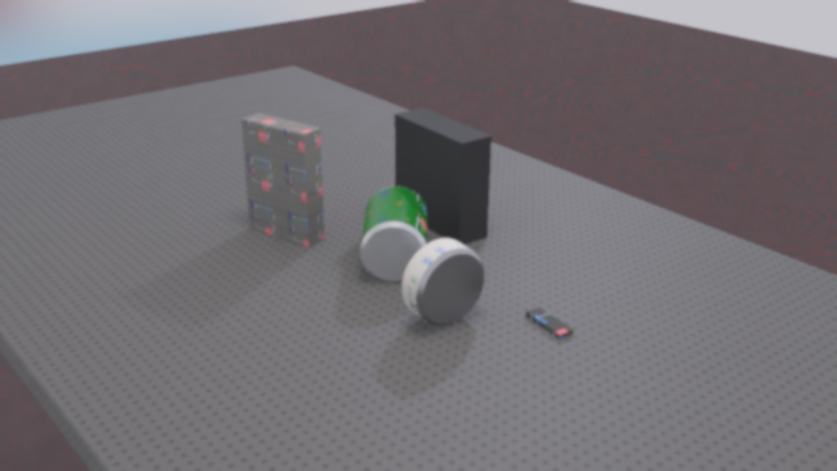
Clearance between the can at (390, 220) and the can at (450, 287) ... 2 inches
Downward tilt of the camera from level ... 25 deg
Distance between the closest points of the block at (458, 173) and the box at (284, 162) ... 5 inches
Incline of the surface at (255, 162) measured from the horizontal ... 90 deg
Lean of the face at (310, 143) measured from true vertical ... 0 deg
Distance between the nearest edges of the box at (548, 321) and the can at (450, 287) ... 2 inches
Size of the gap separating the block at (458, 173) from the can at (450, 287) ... 5 inches
